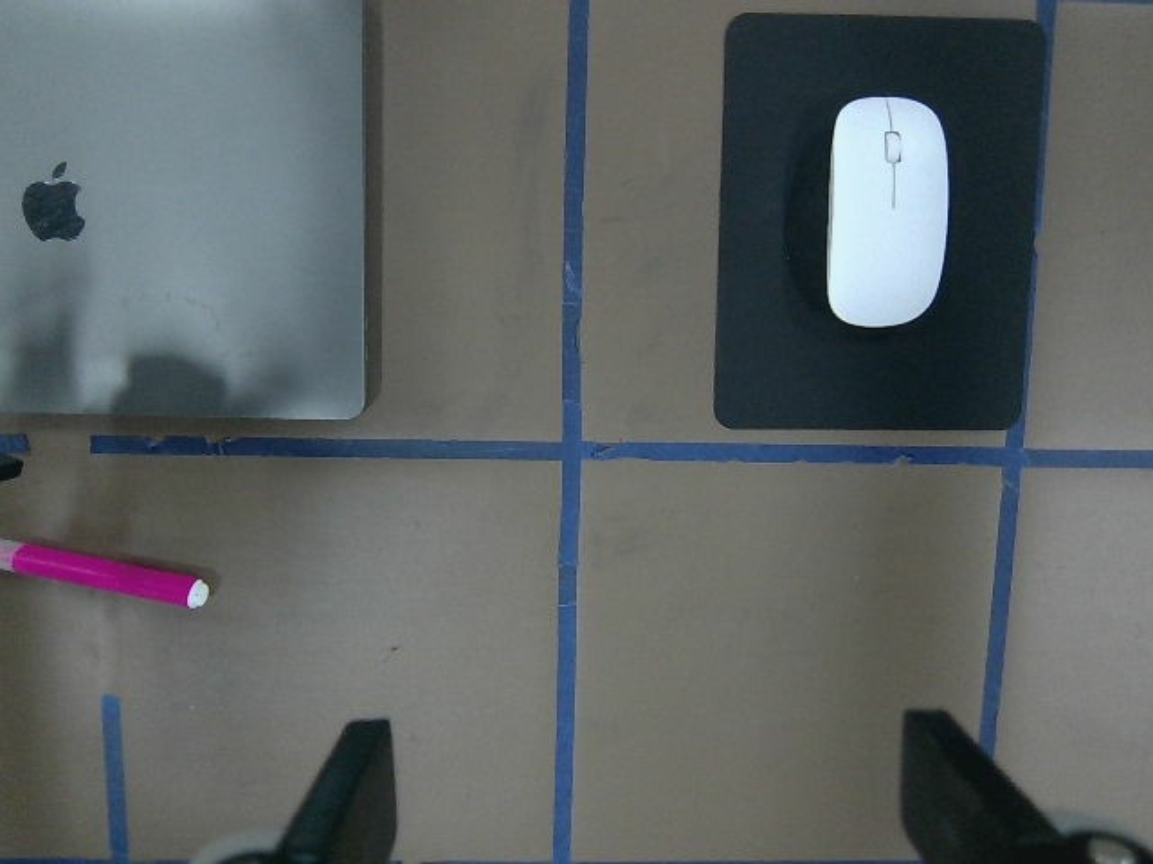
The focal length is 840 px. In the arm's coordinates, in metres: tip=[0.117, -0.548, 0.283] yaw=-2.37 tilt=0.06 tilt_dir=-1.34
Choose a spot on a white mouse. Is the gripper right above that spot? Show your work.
White mouse: pixel (887, 209)
Where the gripper would land: (588, 507)
Gap right in the picture: about 0.146 m
Gap up in the picture: about 0.146 m
Picture right, in the arm's axes = (cos(yaw), sin(yaw)) = (cos(-2.37), sin(-2.37)) = (-0.717, -0.697)
Picture up, in the arm's axes = (-sin(yaw), cos(yaw)) = (0.697, -0.717)
Move = gap right * picture right + gap up * picture up = 0.146 * (-0.717, -0.697) + 0.146 * (0.697, -0.717) = (-0.003, -0.206) m
New position = tip + move = (0.117, -0.548) + (-0.003, -0.206) = (0.114, -0.754) m
Length of the move = sqrt((-0.003)^2 + (-0.206)^2) = 0.206 m
Lined up (within 0.02 m)? 0.206 >= 0.02, so no
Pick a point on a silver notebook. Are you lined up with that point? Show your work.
Silver notebook: pixel (181, 200)
Where the gripper would land: (588, 507)
Gap right in the picture: about -0.198 m
Gap up in the picture: about 0.162 m
Picture right, in the arm's axes = (cos(yaw), sin(yaw)) = (cos(-2.37), sin(-2.37)) = (-0.717, -0.697)
Picture up, in the arm's axes = (-sin(yaw), cos(yaw)) = (0.697, -0.717)
Move = gap right * picture right + gap up * picture up = -0.198 * (-0.717, -0.697) + 0.162 * (0.697, -0.717) = (0.255, 0.022) m
New position = tip + move = (0.117, -0.548) + (0.255, 0.022) = (0.372, -0.526) m
Length of the move = sqrt(0.255^2 + 0.022^2) = 0.256 m
Lined up (within 0.02 m)? 0.256 >= 0.02, so no
